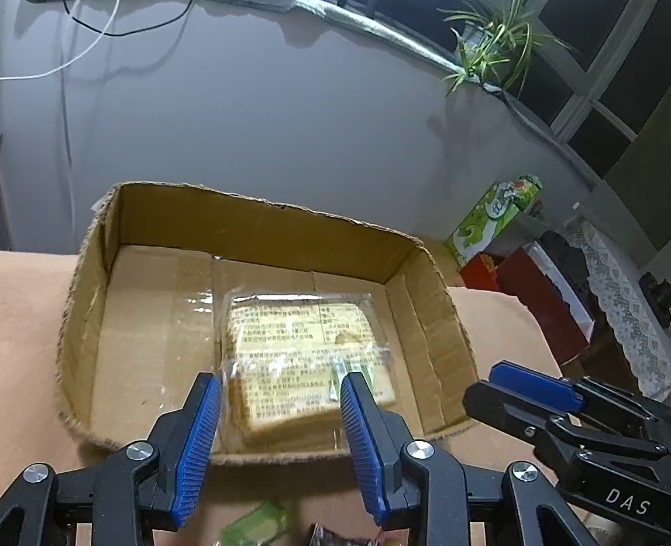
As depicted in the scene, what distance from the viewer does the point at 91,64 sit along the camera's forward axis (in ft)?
1.309

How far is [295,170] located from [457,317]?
1.683ft

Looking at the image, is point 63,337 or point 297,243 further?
point 297,243

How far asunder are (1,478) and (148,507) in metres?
0.161

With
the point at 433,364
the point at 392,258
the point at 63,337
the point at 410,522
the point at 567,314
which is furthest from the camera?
the point at 567,314

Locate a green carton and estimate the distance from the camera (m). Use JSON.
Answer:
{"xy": [493, 216], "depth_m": 0.880}

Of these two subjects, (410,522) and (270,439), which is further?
(270,439)

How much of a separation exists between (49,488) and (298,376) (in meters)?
0.163

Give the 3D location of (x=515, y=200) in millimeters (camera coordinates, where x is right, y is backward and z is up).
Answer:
(462, -823, 184)

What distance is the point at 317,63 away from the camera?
0.533 metres

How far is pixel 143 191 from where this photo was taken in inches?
8.33

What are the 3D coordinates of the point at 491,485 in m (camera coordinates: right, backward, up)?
(0.039, -0.070, -0.049)

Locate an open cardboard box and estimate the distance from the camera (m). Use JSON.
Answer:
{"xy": [84, 310], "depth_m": 0.161}

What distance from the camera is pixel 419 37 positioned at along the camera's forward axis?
1.924ft

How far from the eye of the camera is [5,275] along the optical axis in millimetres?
175

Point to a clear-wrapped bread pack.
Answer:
(303, 360)

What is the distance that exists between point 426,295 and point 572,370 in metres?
0.724

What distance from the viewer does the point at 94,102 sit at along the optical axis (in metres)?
0.449

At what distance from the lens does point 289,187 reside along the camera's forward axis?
720mm

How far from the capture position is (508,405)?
14.3 cm
